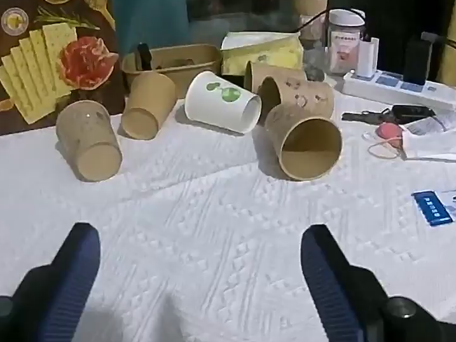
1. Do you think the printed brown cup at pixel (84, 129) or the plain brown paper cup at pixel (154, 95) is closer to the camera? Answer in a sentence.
Of the printed brown cup at pixel (84, 129) and the plain brown paper cup at pixel (154, 95), the lower depth value goes to the printed brown cup.
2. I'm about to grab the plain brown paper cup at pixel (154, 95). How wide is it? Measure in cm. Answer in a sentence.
The breadth of the plain brown paper cup at pixel (154, 95) is about 6.2 cm.
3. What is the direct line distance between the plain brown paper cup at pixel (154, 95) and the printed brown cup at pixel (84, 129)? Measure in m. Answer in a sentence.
The real-world distance between the plain brown paper cup at pixel (154, 95) and the printed brown cup at pixel (84, 129) is approximately 0.130 m.
